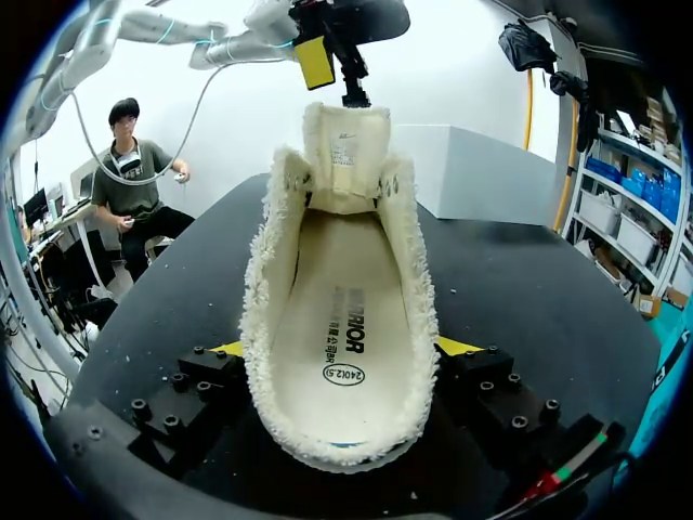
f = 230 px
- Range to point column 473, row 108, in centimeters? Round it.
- 113 centimeters
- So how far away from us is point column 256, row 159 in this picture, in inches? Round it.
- 52 inches
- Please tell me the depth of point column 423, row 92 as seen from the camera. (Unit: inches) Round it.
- 43 inches
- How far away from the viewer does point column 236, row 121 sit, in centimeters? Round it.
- 116 centimeters
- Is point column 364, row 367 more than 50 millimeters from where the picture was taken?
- yes
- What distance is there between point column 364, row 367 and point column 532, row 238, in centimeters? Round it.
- 37 centimeters
